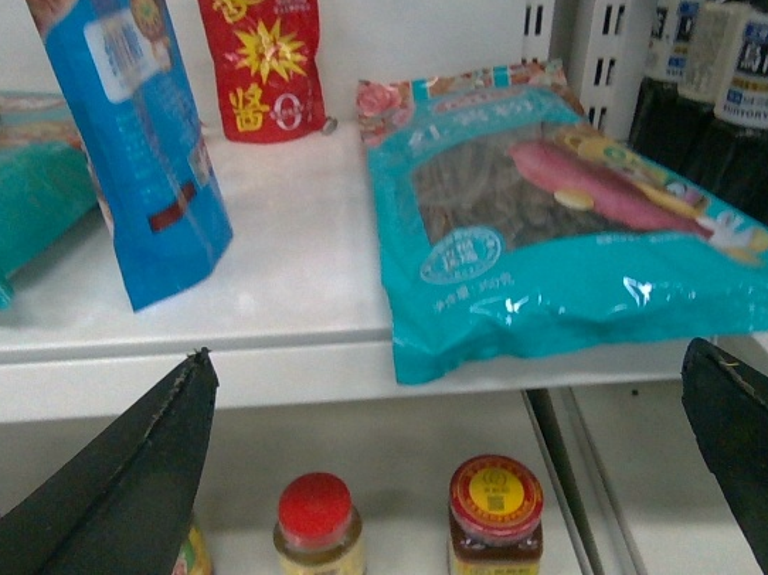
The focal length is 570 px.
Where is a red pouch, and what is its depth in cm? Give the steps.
Location: (261, 37)
Opposite edges: (206, 43), (318, 20)
Size in pixels = √((318 − 206)² + (43 − 20)²) = 114 px
Physical size ≈ 9.6 cm
Depth = focal length × physical size ÷ size in pixels = 570 × 9.6 ÷ 114 = 48.0 cm
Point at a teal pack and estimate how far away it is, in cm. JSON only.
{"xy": [566, 208], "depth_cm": 29.0}
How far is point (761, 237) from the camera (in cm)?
28.3
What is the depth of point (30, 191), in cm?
31.7
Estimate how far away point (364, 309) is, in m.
0.29
